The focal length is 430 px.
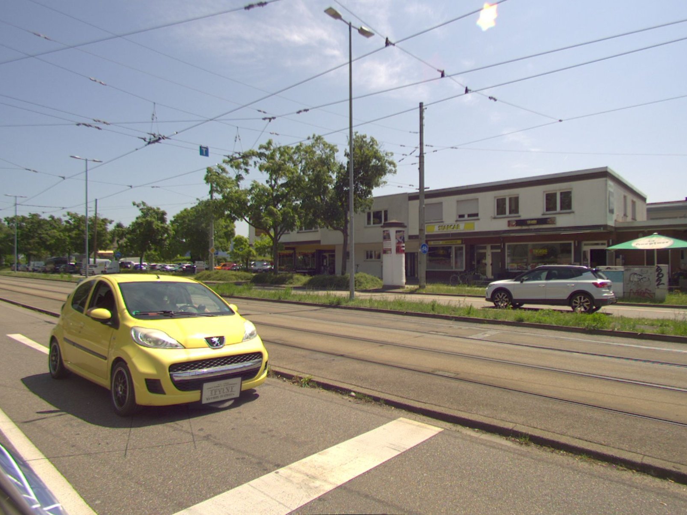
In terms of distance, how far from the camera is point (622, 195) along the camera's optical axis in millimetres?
27295

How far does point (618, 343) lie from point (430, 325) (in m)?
4.18

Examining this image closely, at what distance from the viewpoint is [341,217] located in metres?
28.7

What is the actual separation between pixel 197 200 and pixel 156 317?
53331 millimetres

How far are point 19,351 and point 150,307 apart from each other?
12.1 feet

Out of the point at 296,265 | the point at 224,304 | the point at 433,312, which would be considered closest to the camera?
the point at 224,304

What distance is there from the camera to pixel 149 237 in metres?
53.1

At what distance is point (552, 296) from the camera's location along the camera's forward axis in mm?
13860

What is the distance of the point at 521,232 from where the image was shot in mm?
27428

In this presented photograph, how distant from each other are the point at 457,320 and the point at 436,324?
2.84 feet

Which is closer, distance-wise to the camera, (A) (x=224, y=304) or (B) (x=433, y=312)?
(A) (x=224, y=304)

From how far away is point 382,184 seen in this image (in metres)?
31.7

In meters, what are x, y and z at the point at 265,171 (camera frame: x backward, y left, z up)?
(-32.87, 5.93, 6.42)

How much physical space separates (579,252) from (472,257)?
7.68 metres

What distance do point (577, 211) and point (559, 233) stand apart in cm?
251

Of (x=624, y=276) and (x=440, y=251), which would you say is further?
(x=440, y=251)

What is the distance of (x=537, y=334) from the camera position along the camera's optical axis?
9377mm

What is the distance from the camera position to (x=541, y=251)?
2867 cm

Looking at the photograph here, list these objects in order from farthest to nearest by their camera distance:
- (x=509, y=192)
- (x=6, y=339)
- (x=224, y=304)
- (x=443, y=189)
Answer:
1. (x=443, y=189)
2. (x=509, y=192)
3. (x=6, y=339)
4. (x=224, y=304)

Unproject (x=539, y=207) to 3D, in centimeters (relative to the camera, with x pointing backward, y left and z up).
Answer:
(-2683, -1247, 308)

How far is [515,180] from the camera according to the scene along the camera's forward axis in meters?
27.9

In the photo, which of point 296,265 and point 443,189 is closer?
point 443,189

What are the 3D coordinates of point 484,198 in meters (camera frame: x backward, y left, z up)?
(-29.46, -9.78, 3.96)
